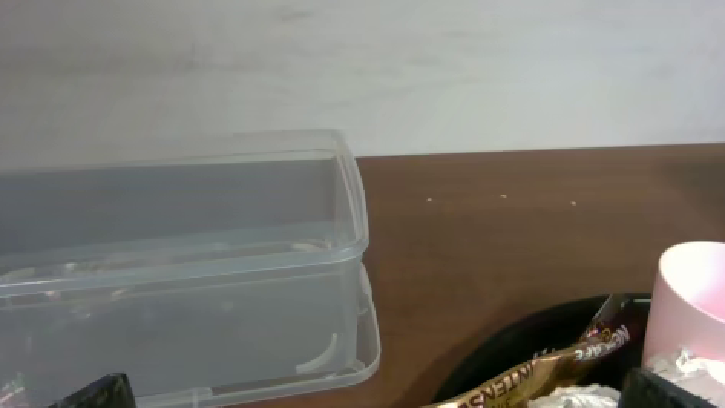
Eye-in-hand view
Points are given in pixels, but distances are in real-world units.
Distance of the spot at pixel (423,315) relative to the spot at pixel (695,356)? 17.6 centimeters
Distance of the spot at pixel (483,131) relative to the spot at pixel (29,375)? 51.6 centimeters
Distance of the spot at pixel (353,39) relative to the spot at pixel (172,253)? 30.3 centimeters
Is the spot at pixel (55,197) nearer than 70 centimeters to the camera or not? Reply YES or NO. YES.
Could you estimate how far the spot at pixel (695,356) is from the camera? It's about 24.2 centimeters away.
